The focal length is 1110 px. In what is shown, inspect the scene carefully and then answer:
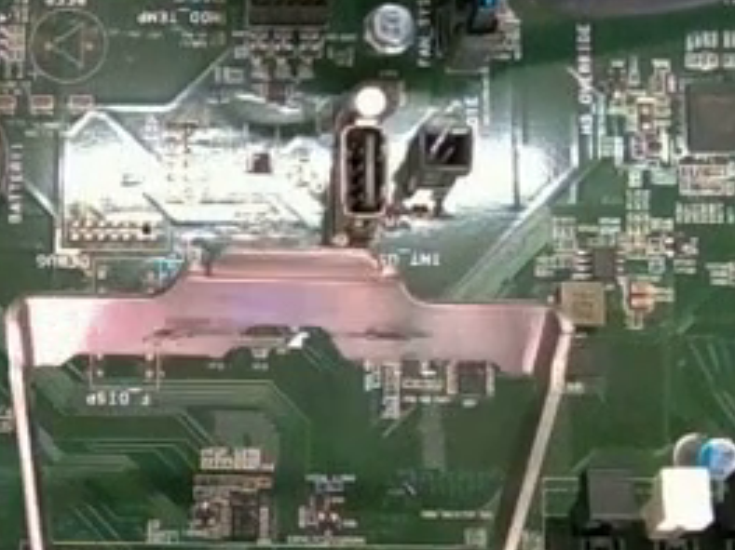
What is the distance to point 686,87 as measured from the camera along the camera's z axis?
7.38 inches

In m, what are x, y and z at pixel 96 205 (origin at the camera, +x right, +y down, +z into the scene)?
(-0.042, -0.011, 0.170)

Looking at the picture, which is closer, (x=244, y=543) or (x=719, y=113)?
(x=244, y=543)

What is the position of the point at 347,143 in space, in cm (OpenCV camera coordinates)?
(-0.3, -1.9, 16.7)

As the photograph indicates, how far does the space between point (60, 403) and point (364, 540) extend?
51 mm

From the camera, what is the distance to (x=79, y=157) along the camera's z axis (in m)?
0.172

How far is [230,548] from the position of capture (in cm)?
16.2

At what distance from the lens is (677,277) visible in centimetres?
18.1

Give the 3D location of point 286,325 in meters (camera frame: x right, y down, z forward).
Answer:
(-0.013, 0.008, 0.170)

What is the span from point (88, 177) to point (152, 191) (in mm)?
10

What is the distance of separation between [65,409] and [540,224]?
0.079 meters

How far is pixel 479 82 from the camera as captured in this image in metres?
0.184

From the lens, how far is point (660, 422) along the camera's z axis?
0.176 m

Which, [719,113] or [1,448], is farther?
[719,113]

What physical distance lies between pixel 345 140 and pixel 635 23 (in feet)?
0.178

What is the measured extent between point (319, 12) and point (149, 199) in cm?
3.9

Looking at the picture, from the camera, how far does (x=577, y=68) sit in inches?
7.33

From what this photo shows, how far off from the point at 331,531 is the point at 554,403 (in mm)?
39

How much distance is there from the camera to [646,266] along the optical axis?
181 millimetres

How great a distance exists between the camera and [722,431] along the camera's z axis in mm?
177
